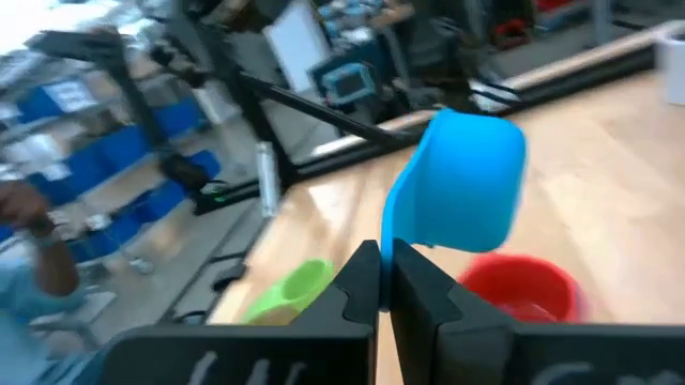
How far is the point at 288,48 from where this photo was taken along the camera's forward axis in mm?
4613

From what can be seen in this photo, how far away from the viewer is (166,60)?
12.13 inches

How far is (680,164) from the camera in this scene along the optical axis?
1.055 ft

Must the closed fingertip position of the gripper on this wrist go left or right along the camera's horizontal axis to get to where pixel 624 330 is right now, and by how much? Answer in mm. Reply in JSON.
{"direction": "right", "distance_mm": 18}

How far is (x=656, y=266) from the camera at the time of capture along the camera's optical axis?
25.1 cm

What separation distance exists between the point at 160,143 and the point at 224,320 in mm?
485

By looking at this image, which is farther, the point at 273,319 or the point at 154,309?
the point at 154,309

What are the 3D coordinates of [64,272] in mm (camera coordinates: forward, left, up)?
(849, 693, -194)

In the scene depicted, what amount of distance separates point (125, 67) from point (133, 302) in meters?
2.40

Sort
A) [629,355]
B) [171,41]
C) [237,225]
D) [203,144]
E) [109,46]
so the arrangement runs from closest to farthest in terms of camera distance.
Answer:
1. [629,355]
2. [171,41]
3. [109,46]
4. [237,225]
5. [203,144]

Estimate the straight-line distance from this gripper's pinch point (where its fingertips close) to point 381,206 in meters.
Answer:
0.39

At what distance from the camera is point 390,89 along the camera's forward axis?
105.26 inches

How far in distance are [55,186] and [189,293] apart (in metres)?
1.34

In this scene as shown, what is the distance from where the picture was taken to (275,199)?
0.65 meters

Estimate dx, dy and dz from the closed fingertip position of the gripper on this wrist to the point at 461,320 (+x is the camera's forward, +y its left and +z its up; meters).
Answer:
(-0.050, -0.010, -0.003)

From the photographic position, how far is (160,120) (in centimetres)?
76.6

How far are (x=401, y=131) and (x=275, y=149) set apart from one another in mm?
247

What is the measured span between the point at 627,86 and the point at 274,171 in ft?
1.88

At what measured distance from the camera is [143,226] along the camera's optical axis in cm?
322.0

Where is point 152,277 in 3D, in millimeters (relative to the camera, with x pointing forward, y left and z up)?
(2790, 1553, -678)

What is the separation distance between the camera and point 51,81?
2.56 metres

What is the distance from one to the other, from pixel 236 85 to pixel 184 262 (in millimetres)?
2541

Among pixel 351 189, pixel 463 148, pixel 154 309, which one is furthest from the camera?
pixel 154 309

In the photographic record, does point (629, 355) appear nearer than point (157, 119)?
Yes

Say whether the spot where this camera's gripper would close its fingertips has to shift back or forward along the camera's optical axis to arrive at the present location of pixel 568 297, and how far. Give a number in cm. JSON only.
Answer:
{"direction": "forward", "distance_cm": 9.6}

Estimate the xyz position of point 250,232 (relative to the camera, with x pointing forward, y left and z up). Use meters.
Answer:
(2.738, 0.734, -0.304)

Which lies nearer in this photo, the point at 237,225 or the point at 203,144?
the point at 237,225
